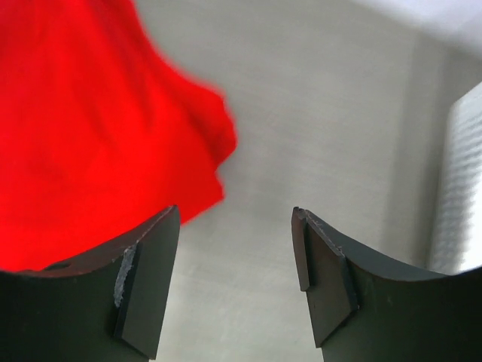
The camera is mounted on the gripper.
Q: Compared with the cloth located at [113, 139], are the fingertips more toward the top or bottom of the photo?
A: The fingertips are nearer the bottom of the photo than the cloth located at [113, 139].
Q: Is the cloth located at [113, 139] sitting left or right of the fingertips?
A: Confirmed: left.
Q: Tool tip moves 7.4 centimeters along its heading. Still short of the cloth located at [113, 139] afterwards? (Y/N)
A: Y
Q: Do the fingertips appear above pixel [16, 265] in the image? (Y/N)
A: Y.
